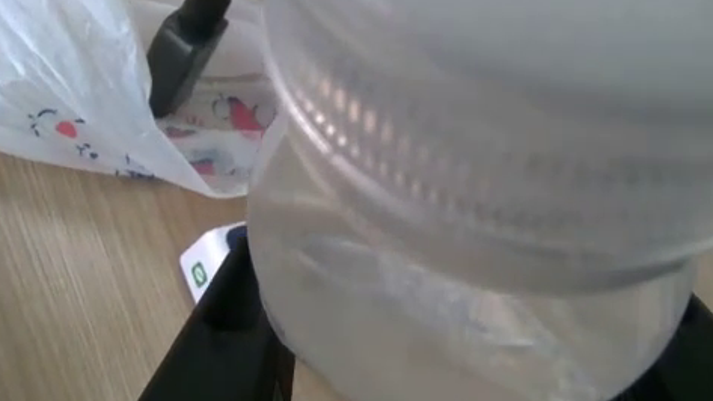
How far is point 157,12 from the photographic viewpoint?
1.467ft

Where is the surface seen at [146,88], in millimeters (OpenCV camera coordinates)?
(-151, -81, 361)

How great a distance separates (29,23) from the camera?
33.0cm

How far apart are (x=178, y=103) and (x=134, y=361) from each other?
24.0 centimetres

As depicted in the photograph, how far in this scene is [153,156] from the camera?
375 millimetres

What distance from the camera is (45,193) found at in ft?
1.260

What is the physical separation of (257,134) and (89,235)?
199 mm

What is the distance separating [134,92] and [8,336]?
0.182 m

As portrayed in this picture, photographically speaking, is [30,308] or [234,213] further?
[234,213]

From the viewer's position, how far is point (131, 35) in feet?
1.166

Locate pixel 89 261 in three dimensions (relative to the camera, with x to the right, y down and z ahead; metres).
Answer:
(-0.201, 0.046, 0.377)

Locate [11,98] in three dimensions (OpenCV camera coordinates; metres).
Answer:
(-0.231, -0.068, 0.337)

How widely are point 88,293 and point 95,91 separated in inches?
5.74

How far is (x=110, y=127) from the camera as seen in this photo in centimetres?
35.8

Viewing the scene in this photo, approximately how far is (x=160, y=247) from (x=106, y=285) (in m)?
0.053

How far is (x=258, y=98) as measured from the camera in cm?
56.4

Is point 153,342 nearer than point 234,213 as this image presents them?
Yes

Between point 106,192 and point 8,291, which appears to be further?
point 106,192

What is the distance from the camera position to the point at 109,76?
1.151ft

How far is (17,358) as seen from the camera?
12.70 inches

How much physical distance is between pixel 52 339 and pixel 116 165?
14.2 centimetres
